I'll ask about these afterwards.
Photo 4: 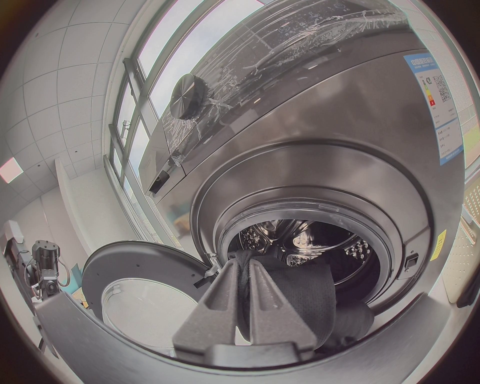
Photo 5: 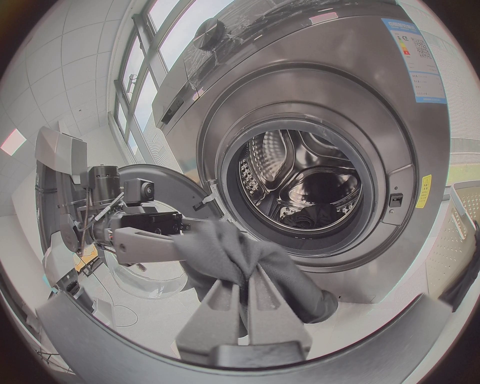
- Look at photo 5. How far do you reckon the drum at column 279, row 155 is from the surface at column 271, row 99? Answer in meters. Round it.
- Straight line: 0.36 meters.
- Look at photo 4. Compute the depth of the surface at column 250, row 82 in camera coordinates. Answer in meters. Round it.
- That's 0.10 meters.
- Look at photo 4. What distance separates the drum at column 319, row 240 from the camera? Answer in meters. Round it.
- Close to 0.46 meters.
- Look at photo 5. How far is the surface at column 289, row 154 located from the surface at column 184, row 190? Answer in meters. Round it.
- Looks like 0.39 meters.
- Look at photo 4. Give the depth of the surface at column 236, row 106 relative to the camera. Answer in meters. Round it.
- Somewhere near 0.12 meters.
